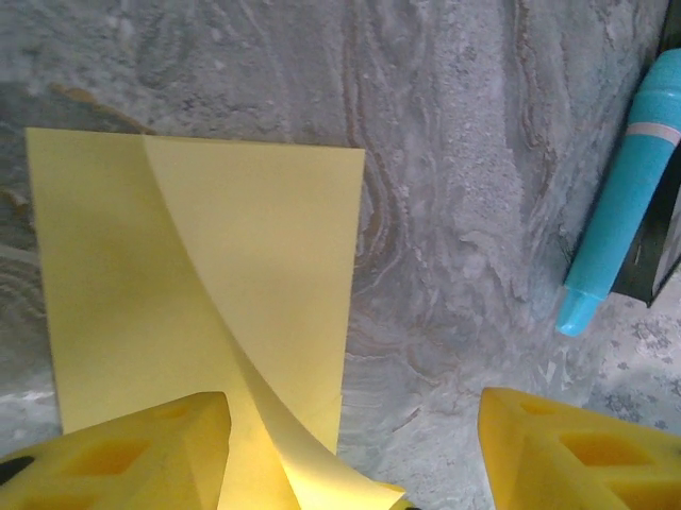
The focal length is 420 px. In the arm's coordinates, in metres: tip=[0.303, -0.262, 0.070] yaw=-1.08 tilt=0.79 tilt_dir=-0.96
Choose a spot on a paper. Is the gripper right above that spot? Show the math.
Paper: pixel (192, 287)
Spot straight below the gripper: (229, 326)
Offset right in the image ≈ -0.009 m
Offset up in the image ≈ 0.016 m
Image right, in the arm's axes = (cos(yaw), sin(yaw)) = (cos(-1.08), sin(-1.08)) = (0.471, -0.882)
Image up, in the arm's axes = (-sin(yaw), cos(yaw)) = (0.882, 0.471)
Move = offset right · image right + offset up · image up = -0.009 · (0.471, -0.882) + 0.016 · (0.882, 0.471) = (0.010, 0.015) m
New position = tip + move = (0.303, -0.262) + (0.010, 0.015) = (0.313, -0.247) m
Length of the move = √(0.010² + 0.015²) = 0.018 m
Lined up (within 0.02 m)? 0.018 < 0.02, so yes
